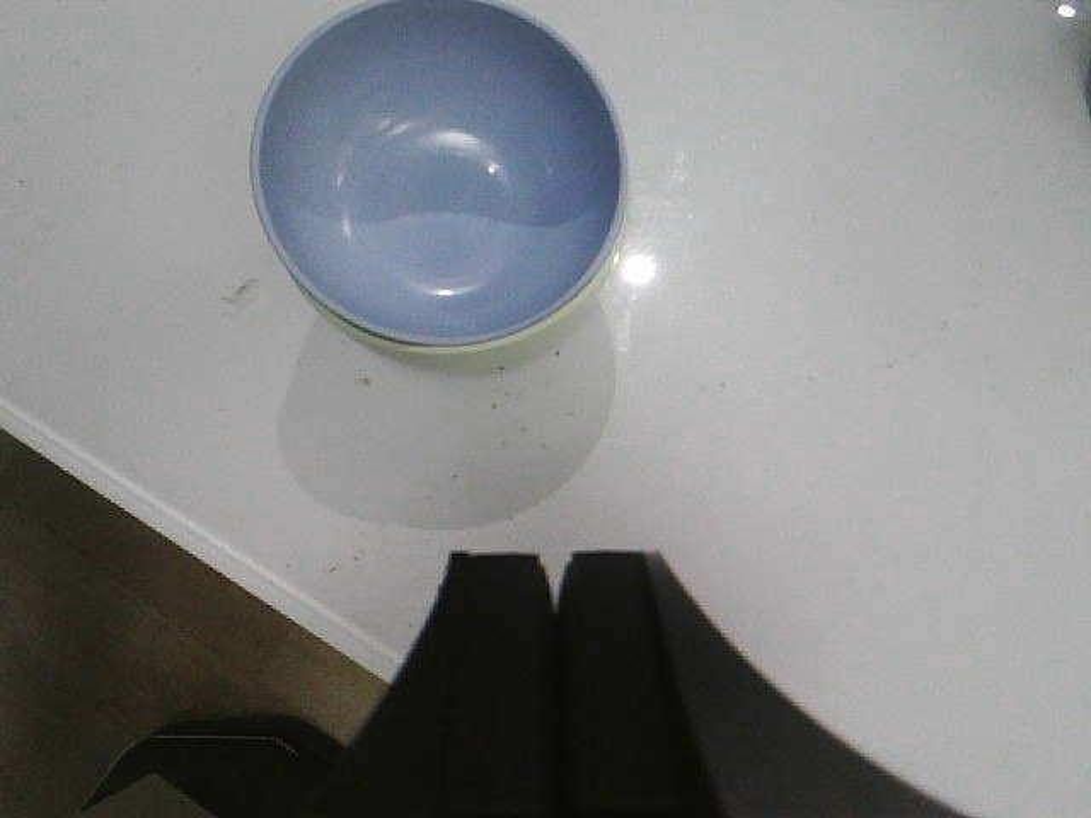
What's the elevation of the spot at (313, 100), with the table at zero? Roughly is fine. Its height is 76 mm.
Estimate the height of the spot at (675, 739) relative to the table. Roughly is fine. Its height is 229 mm.
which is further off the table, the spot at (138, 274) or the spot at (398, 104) It's the spot at (398, 104).
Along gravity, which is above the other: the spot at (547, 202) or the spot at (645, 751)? The spot at (645, 751) is higher.
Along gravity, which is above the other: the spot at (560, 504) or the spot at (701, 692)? The spot at (701, 692) is higher.
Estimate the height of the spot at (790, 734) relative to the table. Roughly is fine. It's 234 mm up.
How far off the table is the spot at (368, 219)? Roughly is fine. It's 27 mm up.
